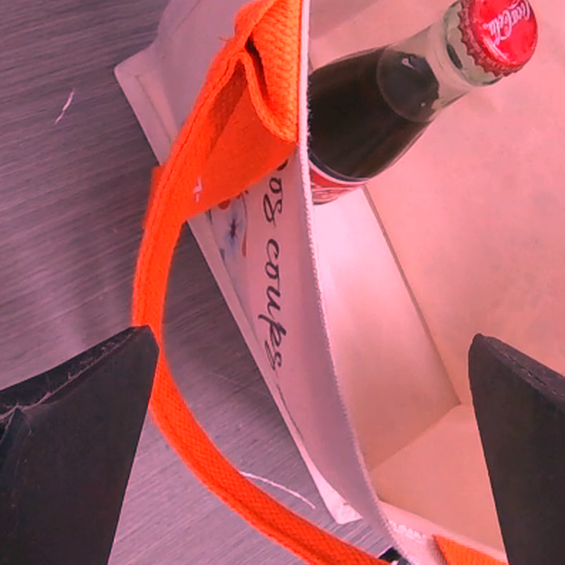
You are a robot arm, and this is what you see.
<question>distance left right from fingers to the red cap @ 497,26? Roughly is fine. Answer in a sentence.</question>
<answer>The arm's lateral step to align the jaws with the red cap @ 497,26 is 54mm right.</answer>
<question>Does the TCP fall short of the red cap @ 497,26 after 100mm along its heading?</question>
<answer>Nope</answer>
